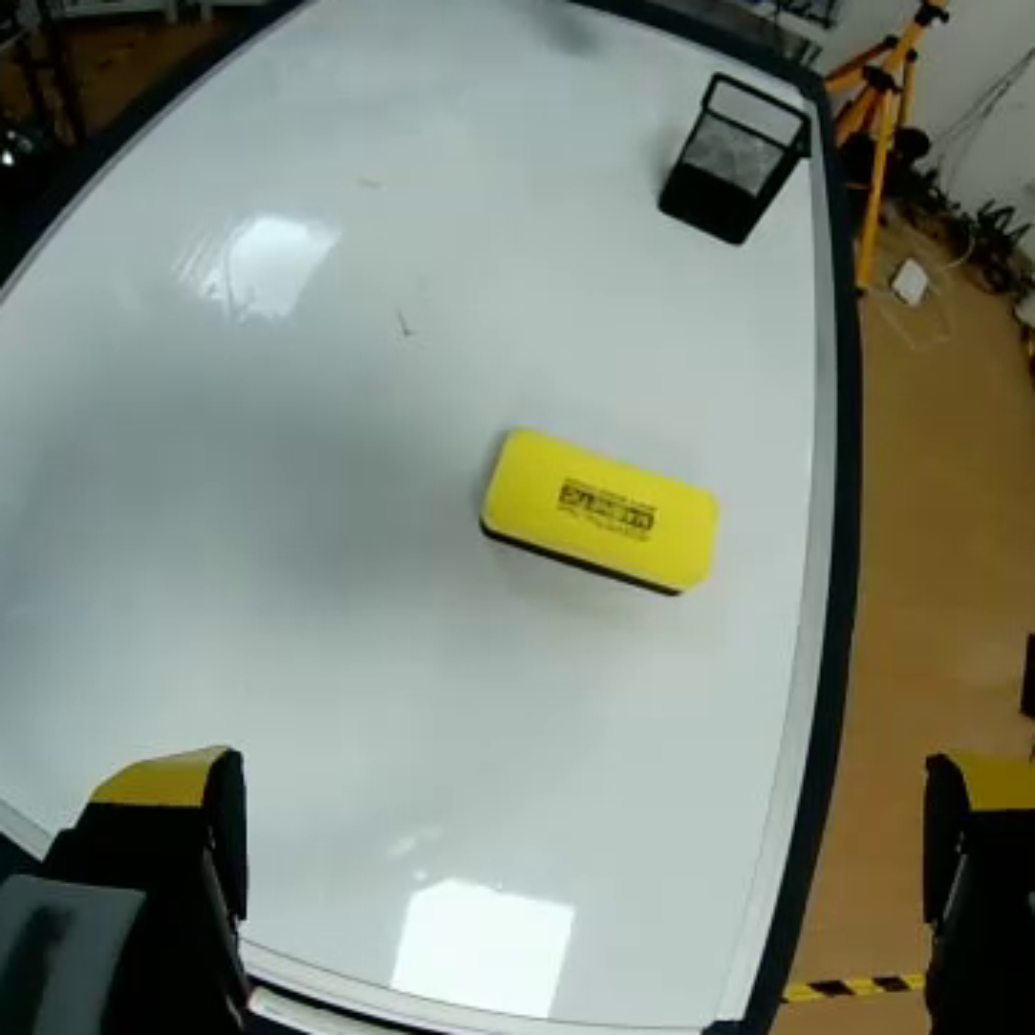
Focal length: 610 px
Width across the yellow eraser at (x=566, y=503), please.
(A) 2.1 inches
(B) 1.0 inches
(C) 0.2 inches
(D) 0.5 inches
A
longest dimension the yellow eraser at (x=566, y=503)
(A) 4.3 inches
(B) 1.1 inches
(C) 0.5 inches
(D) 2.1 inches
A
